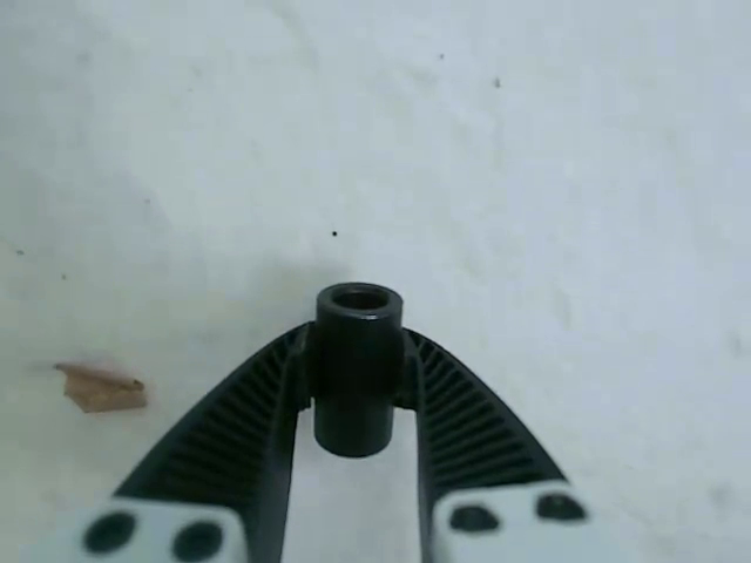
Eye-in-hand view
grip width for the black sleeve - 0.9 inches
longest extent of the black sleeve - 1.6 inches
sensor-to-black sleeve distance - 4.6 inches
